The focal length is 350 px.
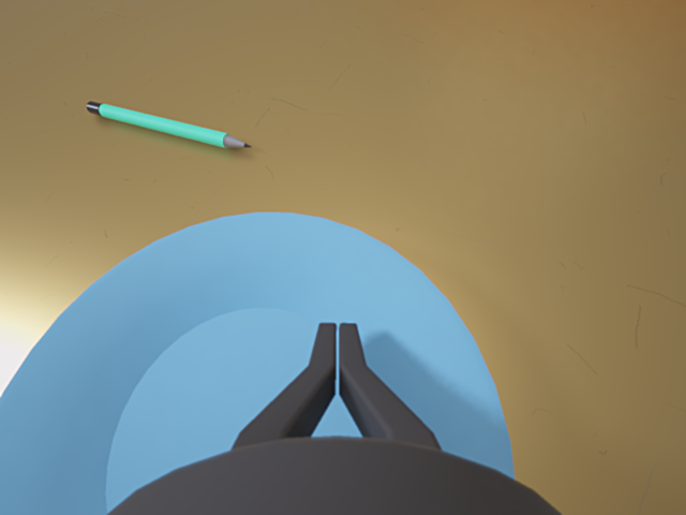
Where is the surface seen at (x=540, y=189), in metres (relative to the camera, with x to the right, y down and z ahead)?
(0.089, -0.031, 0.156)

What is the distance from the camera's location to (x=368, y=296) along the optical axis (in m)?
0.128

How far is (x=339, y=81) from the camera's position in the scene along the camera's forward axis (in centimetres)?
20.8

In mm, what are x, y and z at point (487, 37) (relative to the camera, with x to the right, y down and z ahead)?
(88, -134, 212)

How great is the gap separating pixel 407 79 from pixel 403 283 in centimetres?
13.7

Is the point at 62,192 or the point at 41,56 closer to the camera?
the point at 62,192

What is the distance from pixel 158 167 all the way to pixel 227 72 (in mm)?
83

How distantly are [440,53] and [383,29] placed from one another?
0.045 metres

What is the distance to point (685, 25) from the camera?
0.196m

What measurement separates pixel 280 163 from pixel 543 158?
129 mm

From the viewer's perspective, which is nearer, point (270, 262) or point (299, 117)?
point (270, 262)

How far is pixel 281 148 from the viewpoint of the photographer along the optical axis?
18.7 centimetres

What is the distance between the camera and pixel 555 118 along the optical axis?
0.175 metres

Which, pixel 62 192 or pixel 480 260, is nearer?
pixel 480 260

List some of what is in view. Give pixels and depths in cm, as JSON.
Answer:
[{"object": "plate", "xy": [226, 354], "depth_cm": 13.3}, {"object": "pen", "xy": [165, 126], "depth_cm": 19.7}]

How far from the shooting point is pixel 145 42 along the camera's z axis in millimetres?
255

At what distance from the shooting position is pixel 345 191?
0.552 feet

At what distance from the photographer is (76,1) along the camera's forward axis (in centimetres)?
30.0
